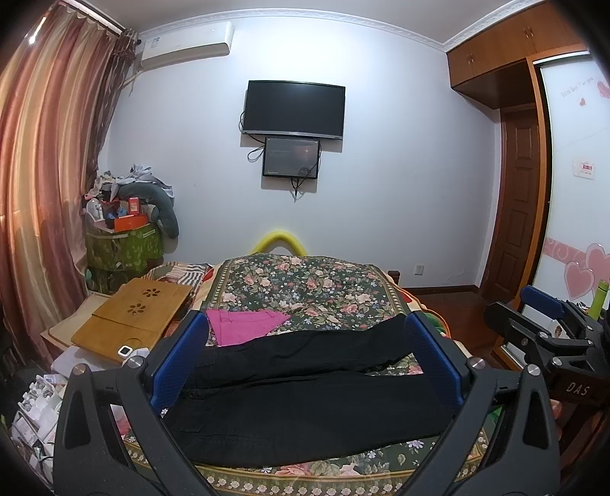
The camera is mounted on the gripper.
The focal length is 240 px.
The real-world distance between the pink garment located at (244, 324) and the floral cover located at (305, 289) is approximately 1.1 feet.
Of point (193, 151) and the floral cover located at (305, 289), the one farther from the camera is point (193, 151).
When the wooden lap desk located at (133, 316) and point (472, 169) are compared by distance to the camera, the closer is the wooden lap desk located at (133, 316).
The pink garment located at (244, 324) is at a depth of 2.3 feet.
The distance of point (340, 59) from the wooden lap desk located at (133, 316) is about 7.0 feet.
The photo places point (387, 295) at a depth of 2.8 feet.
The straight-line distance between point (214, 99) and point (461, 166) is 7.3 feet.
Point (340, 59) is at a depth of 4.7 feet.
